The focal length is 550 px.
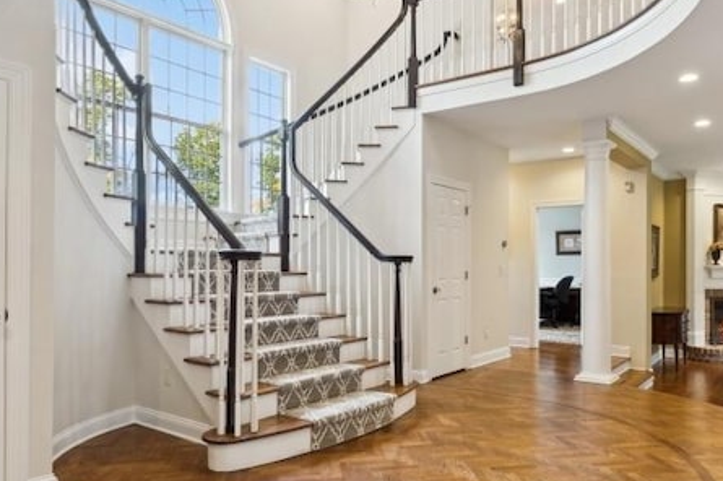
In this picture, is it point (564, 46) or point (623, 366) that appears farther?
point (623, 366)

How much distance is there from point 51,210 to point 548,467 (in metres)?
3.04

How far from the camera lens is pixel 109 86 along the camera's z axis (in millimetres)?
4735

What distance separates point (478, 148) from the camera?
21.2 ft

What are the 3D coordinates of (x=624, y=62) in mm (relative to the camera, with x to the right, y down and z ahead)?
(1966, -1324, 4018)

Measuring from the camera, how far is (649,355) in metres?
6.47

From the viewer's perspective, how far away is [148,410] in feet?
13.5

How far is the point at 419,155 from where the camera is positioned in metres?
5.55

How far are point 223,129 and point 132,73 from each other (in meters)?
1.13

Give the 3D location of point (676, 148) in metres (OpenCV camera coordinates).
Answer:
(4.01, -1.17, 6.72)

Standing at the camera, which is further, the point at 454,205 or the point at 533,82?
the point at 454,205

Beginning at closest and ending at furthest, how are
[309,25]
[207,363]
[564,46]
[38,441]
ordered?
[38,441] → [207,363] → [564,46] → [309,25]

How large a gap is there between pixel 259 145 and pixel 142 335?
142 inches

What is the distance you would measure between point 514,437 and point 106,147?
3.63 metres

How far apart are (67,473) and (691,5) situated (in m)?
4.50

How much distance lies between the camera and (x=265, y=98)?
7586 mm

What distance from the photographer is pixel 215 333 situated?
383 centimetres

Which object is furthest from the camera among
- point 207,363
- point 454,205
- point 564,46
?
point 454,205

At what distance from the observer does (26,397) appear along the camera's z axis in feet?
9.23

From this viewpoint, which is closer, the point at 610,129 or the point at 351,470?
the point at 351,470

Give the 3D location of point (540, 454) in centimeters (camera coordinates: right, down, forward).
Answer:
(113, 135, 331)

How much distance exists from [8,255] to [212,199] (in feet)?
13.1

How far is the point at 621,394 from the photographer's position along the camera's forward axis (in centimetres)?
482
